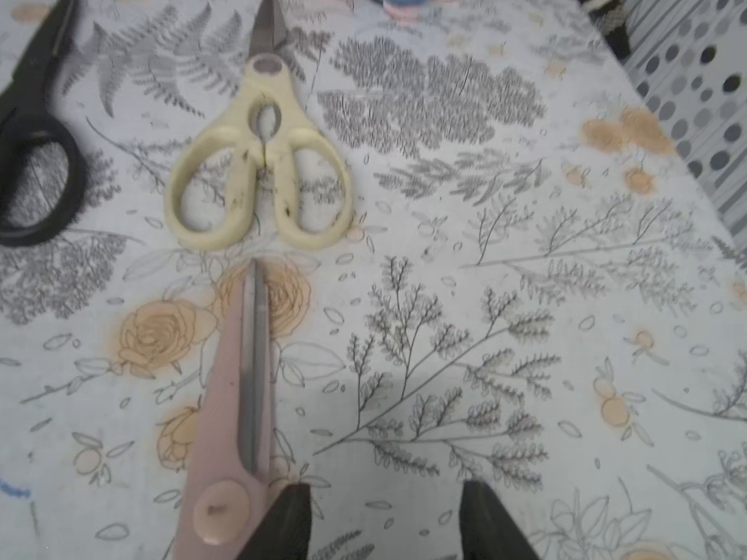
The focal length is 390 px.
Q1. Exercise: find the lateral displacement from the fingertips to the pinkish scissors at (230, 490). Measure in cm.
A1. left by 5.0 cm

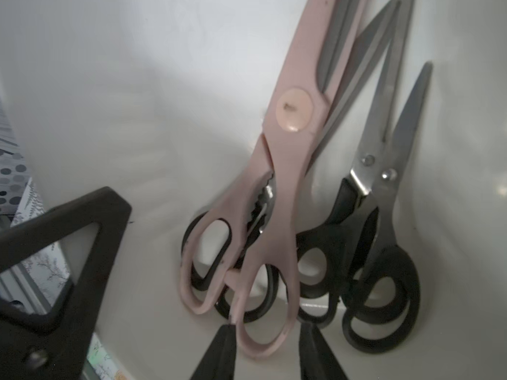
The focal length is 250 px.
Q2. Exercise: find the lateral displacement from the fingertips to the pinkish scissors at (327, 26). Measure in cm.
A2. right by 2.3 cm

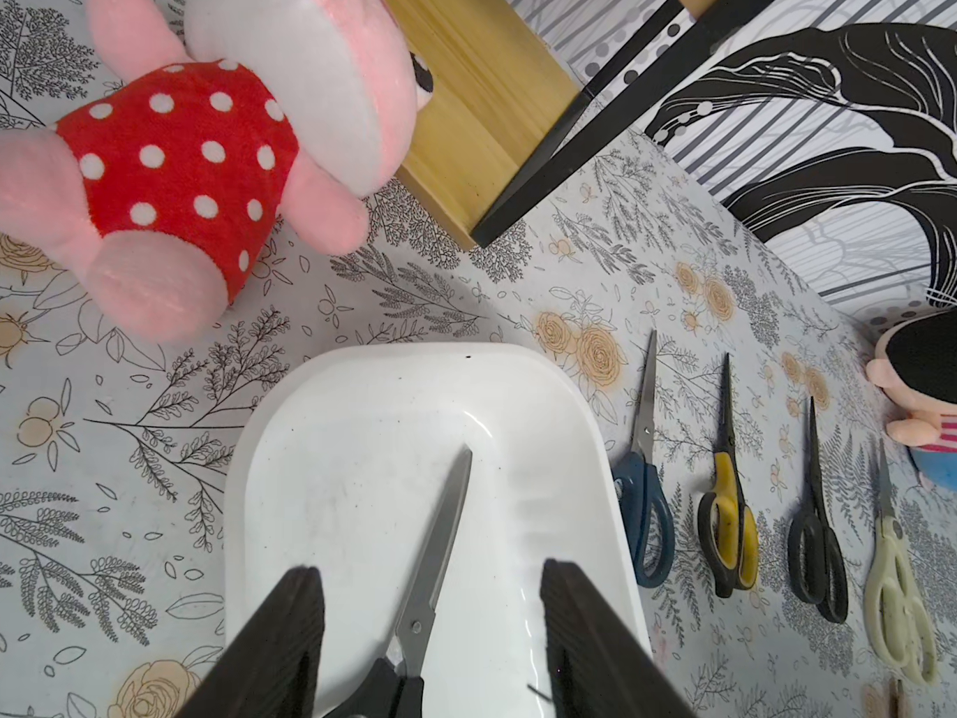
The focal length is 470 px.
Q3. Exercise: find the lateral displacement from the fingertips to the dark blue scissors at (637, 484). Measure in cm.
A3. right by 13.1 cm

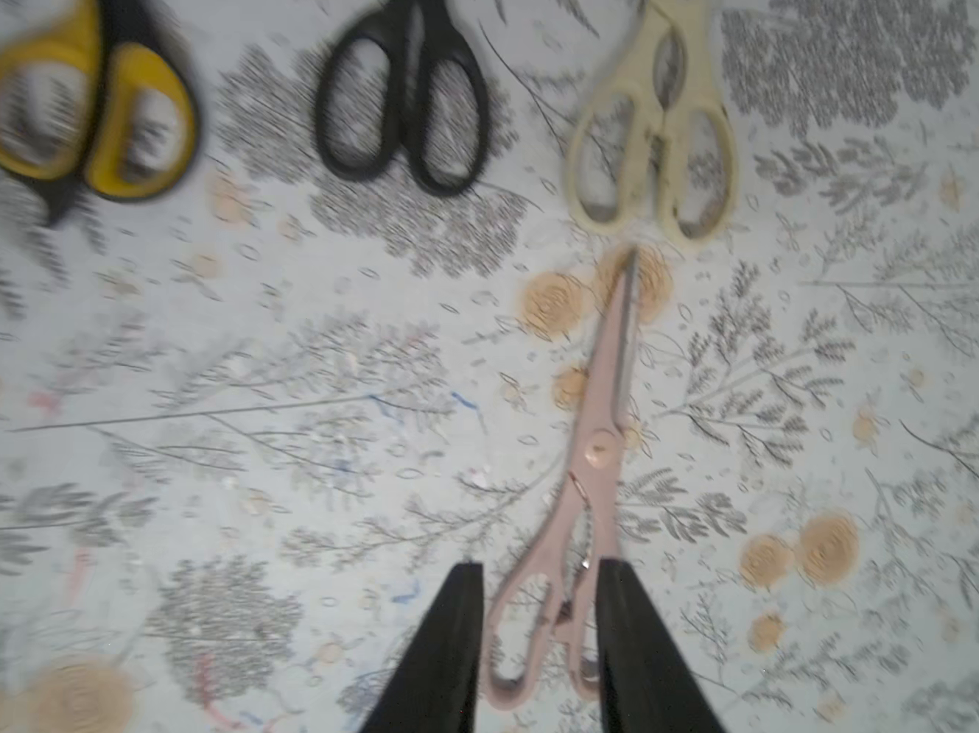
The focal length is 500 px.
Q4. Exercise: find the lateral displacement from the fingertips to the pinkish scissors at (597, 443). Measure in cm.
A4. right by 2.6 cm

